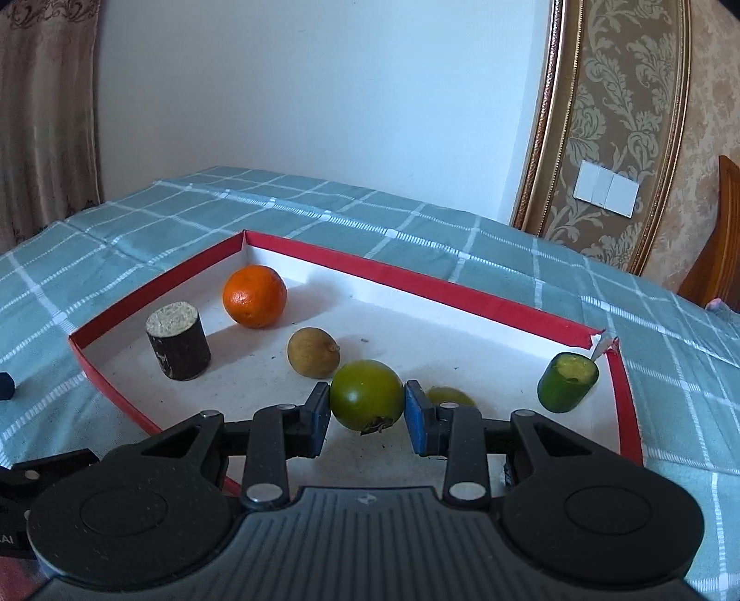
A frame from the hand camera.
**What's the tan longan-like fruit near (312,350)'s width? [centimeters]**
3.1

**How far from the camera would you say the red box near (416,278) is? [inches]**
10.1

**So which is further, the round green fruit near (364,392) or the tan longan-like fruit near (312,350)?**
tan longan-like fruit

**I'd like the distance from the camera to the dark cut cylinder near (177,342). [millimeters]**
169

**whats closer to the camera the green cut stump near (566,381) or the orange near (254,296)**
green cut stump

